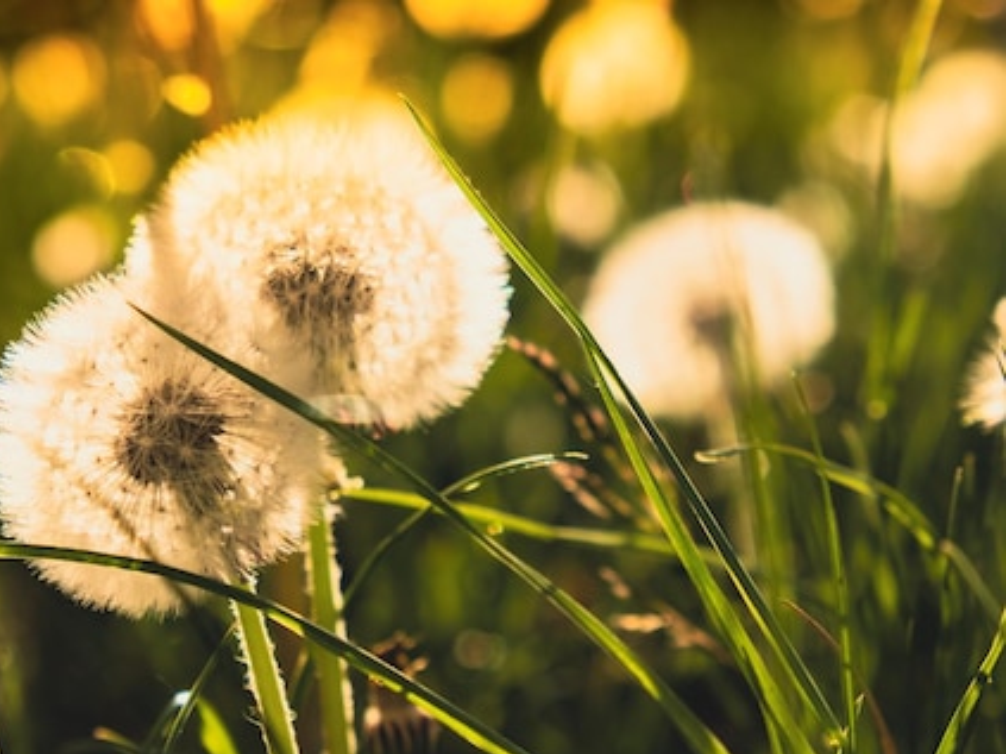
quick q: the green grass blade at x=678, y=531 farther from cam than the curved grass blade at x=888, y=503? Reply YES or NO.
NO.

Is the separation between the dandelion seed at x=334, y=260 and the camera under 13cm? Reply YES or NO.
NO.

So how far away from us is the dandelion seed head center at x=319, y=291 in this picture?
32.3cm.

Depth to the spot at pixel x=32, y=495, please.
32.0cm.

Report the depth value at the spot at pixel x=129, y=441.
31.7cm.

